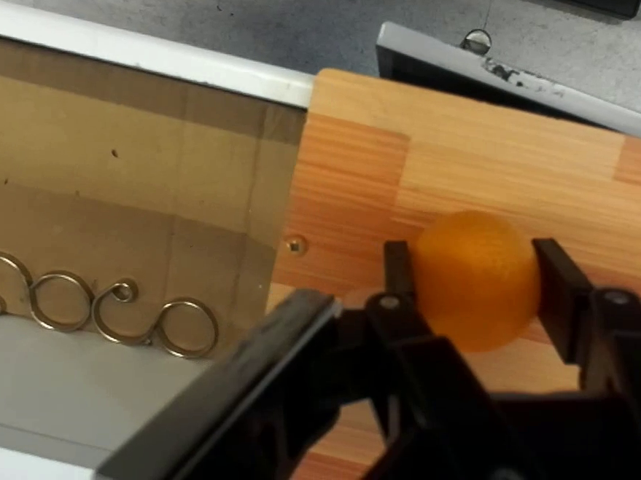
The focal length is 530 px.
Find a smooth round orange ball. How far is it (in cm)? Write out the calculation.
Pixel: (475, 288)
Edges: (466, 210), (488, 350)
Size in pixels = sqrt((488 - 466)^2 + (350 - 210)^2) = 142 px
Real size ≈ 4.2 cm
Depth = focal length * real size / size in pixels = 530 * 4.2 / 142 = 15.7 cm
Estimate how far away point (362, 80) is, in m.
0.18
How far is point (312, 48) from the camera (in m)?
0.76
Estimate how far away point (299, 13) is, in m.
0.76
